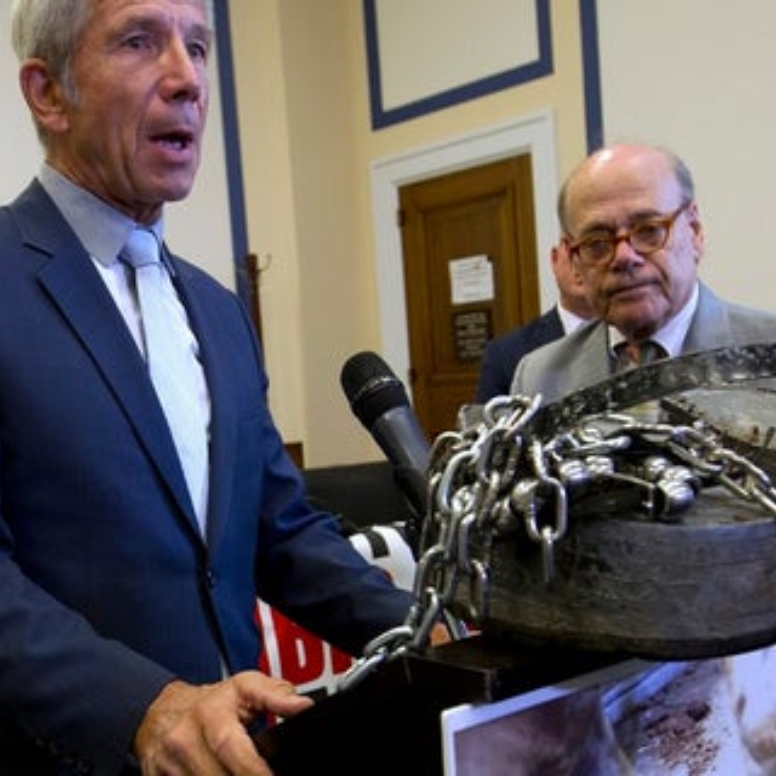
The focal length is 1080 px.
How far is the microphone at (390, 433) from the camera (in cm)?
98.1
